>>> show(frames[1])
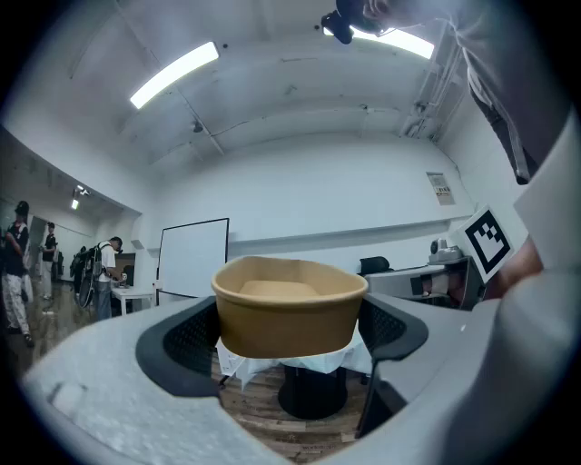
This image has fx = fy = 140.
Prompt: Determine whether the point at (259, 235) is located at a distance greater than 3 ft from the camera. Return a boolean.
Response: True

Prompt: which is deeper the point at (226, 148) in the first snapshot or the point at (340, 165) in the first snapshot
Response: The point at (226, 148) in the first snapshot

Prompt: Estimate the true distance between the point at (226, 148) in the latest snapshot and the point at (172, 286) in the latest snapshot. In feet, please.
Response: About 7.6 ft

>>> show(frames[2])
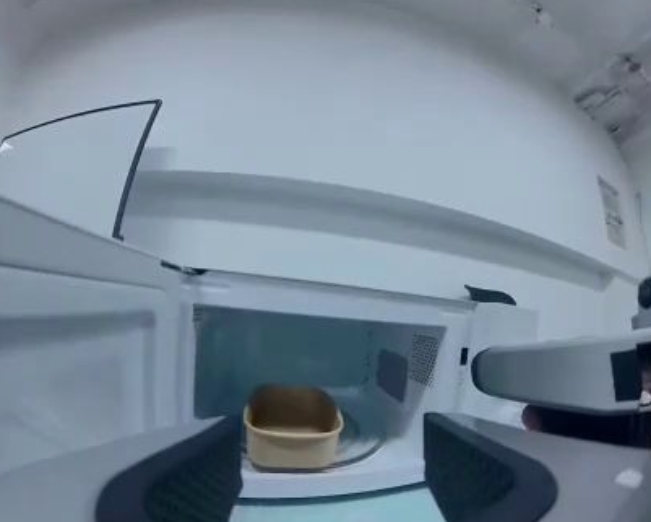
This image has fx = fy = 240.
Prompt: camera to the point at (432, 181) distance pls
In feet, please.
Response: About 3.6 ft

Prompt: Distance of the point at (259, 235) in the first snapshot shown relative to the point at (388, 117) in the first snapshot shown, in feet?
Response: About 9.0 ft

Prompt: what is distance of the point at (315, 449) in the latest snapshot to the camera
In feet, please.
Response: About 0.7 ft

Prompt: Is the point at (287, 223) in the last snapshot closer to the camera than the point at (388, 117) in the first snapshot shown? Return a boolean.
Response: True

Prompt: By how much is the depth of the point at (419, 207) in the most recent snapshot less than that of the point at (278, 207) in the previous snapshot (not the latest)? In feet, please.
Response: 1.8 ft

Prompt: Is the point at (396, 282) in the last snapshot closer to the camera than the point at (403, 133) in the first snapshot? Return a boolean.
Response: True

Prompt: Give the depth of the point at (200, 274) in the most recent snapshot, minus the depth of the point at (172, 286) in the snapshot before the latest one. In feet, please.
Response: -3.8 ft

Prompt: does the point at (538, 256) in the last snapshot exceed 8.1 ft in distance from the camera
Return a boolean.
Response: False

